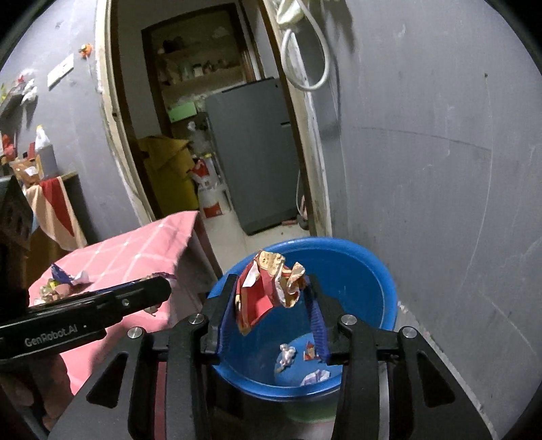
Estimate depth: the surface at (133,165). Give it in cm. Its depth is about 66.3 centimetres.
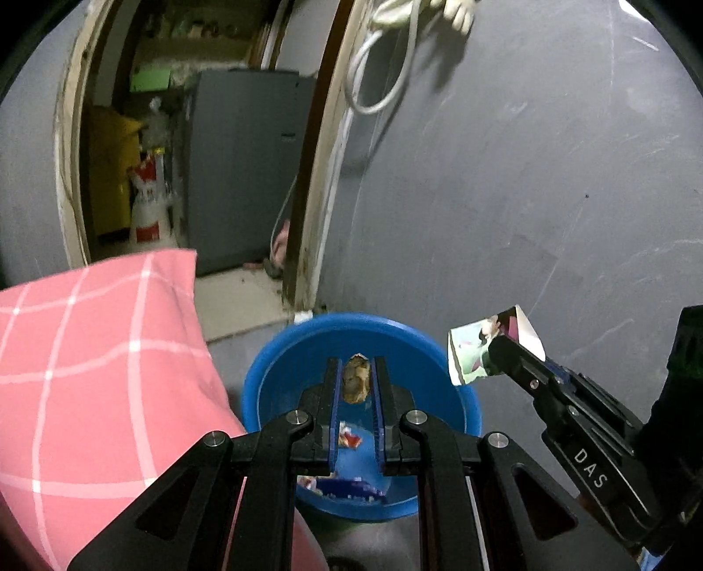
Estimate depth: the surface at (581,248). Give it in cm. Its depth is about 36.5 centimetres.
